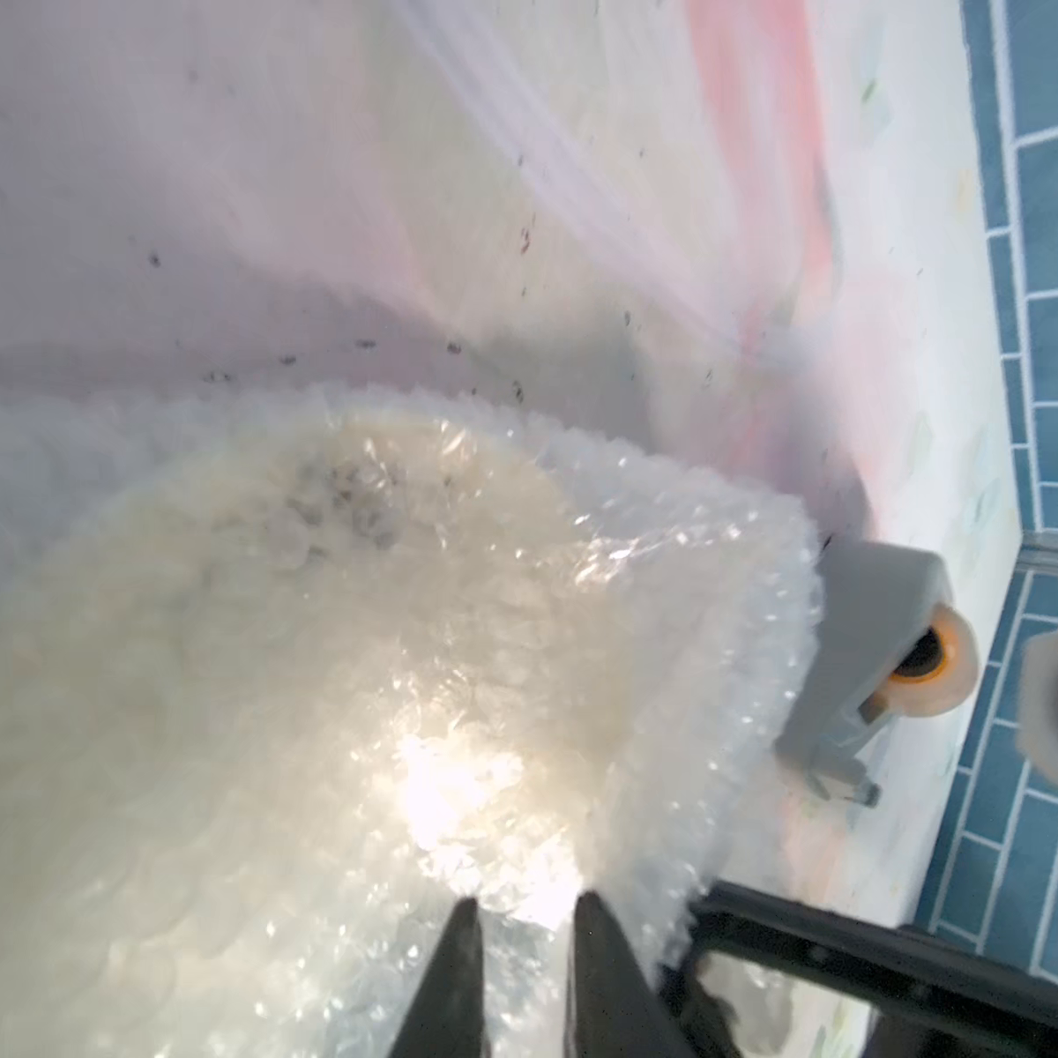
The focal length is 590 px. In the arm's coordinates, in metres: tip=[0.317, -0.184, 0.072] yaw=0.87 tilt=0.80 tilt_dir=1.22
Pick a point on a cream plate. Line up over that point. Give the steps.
Cream plate: at (288, 696)
Spot straight below the gripper: (382, 756)
Gap right in the picture ≈ -0.018 m
Gap up in the picture ≈ 0.018 m
Picture right, in the arm's axes = (cos(yaw), sin(yaw)) = (cos(0.87), sin(0.87)) = (0.645, 0.764)
Picture up, in the arm's axes = (-sin(yaw), cos(yaw)) = (-0.764, 0.645)
Move = gap right × picture right + gap up × picture up = -0.018 × (0.645, 0.764) + 0.018 × (-0.764, 0.645) = (-0.025, -0.002) m
Goal = tip + move = (0.317, -0.184) + (-0.025, -0.002) = (0.292, -0.186) m
Length of the move = √((-0.025)² + (-0.002)²) = 0.025 m
Lined up to begin with (within 0.02 m)? 0.025 ≥ 0.02, so no
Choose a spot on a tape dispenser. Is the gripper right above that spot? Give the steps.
Tape dispenser: at (883, 667)
Spot straight below the gripper: (382, 756)
Gap right in the picture ≈ 0.217 m
Gap up in the picture ≈ -0.034 m, after correcting for the viewing angle (in raw pixels, the point is above the landing spot)
Picture right, in the arm's axes = (cos(yaw), sin(yaw)) = (cos(0.87), sin(0.87)) = (0.645, 0.764)
Picture up, in the arm's axes = (-sin(yaw), cos(yaw)) = (-0.764, 0.645)
Move = gap right × picture right + gap up × picture up = 0.217 × (0.645, 0.764) + (-0.034) × (-0.764, 0.645) = (0.166, 0.144) m
Goal = tip + move = (0.317, -0.184) + (0.166, 0.144) = (0.483, -0.040) m
Length of the move = √(0.166² + 0.144²) = 0.220 m
Lined up (within 0.02 m)? 0.220 ≥ 0.02, so no
